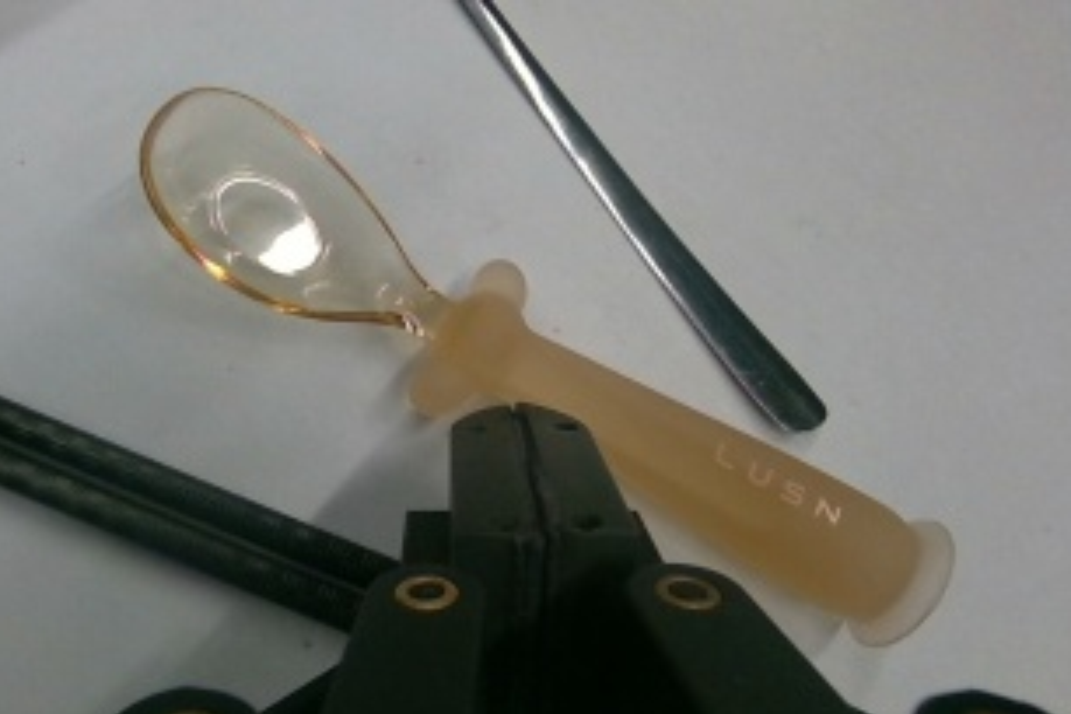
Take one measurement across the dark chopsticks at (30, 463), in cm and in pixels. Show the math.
Real size ≈ 1.0 cm
Endpoints: (19, 490), (49, 419)
Size in the image = √((49 - 19)² + (490 - 419)²) = 77 px
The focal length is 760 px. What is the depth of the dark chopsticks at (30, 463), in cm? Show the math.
Depth = focal length · real size / size in the image = 760 · 1.0 / 77 = 9.9 cm
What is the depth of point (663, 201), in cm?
14.4
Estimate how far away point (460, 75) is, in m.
0.14
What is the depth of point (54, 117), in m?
0.12
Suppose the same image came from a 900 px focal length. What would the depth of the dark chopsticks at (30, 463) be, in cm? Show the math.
Depth = focal length · real size / size in the image = 900 · 1.0 / 77 = 11.7 cm
